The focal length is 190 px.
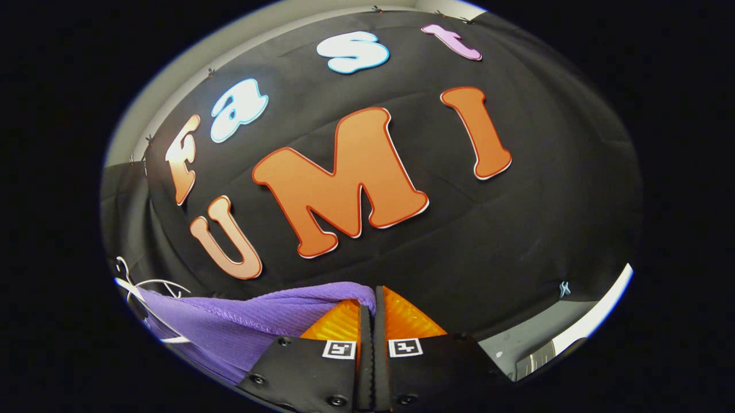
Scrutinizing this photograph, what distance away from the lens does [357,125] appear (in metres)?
0.398

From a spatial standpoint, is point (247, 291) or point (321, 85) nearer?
point (321, 85)

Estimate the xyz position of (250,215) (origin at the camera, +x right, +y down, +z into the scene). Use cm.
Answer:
(-32.8, 1.4, 43.6)

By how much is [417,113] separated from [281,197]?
42.7cm

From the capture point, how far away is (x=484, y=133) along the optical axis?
41.1 centimetres

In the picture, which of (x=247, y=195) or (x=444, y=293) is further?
(x=444, y=293)

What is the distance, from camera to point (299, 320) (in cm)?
11.7

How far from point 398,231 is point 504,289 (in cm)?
62.7

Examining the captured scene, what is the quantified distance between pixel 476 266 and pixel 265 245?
67.4 cm

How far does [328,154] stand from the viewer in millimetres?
412

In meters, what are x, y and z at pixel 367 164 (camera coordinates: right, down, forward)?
(-0.001, -0.125, 0.421)

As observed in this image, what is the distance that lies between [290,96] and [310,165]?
0.822 ft

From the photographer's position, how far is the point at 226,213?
0.425m

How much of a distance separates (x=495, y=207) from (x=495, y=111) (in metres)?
0.357

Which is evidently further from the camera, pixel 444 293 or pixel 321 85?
pixel 444 293

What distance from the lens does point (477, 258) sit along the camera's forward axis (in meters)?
0.508

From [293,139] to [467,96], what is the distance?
1.696 feet

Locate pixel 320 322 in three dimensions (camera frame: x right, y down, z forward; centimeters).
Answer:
(-2.9, 7.6, 8.9)

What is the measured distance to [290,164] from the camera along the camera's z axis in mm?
408

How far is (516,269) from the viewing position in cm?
53.8

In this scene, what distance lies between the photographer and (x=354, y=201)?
437 mm
